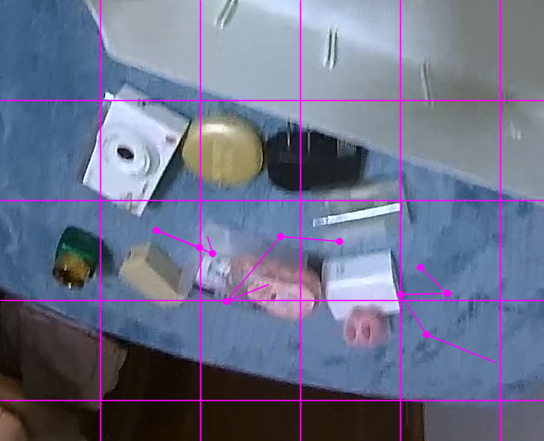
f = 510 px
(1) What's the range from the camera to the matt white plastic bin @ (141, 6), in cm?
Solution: 23.0
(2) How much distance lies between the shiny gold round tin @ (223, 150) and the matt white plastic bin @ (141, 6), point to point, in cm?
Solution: 11.4
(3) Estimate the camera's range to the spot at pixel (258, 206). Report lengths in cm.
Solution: 37.5
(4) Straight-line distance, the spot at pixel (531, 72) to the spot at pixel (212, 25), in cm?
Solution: 19.0
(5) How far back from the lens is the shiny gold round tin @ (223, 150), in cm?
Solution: 32.2
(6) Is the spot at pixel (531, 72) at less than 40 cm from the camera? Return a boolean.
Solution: True
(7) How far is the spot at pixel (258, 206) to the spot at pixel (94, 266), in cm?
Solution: 16.4
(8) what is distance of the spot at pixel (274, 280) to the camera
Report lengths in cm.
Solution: 36.4
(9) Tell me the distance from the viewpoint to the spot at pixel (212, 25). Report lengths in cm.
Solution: 24.0
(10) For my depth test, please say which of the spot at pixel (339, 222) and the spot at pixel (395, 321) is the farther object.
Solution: spot at pixel (395, 321)
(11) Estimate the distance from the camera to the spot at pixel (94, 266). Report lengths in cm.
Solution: 43.3
